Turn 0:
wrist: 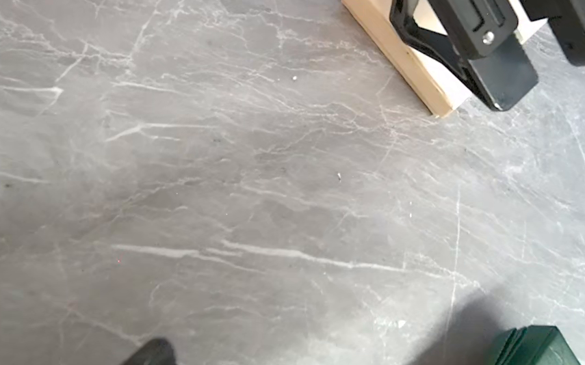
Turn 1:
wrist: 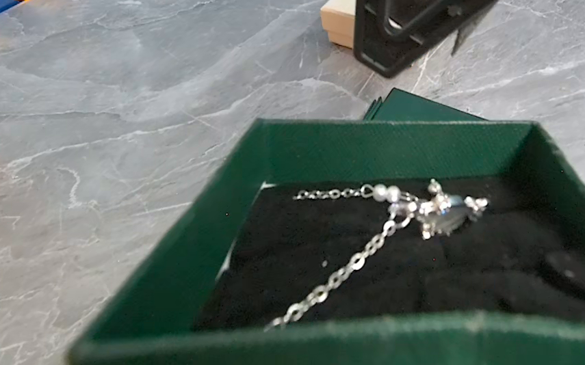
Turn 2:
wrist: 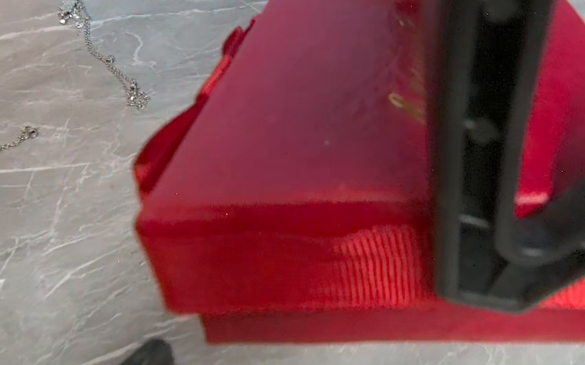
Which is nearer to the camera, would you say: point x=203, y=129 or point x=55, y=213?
point x=203, y=129
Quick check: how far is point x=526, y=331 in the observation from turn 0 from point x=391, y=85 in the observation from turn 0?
132 mm
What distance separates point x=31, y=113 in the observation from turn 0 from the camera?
216 mm
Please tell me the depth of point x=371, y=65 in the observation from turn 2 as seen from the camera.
90 mm
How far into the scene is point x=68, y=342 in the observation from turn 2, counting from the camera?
268 mm
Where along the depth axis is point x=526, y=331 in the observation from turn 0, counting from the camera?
197 mm
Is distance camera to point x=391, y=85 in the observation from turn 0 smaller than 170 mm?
no
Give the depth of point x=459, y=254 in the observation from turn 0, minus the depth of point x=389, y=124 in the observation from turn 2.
156 mm
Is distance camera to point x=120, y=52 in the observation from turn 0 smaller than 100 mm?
no
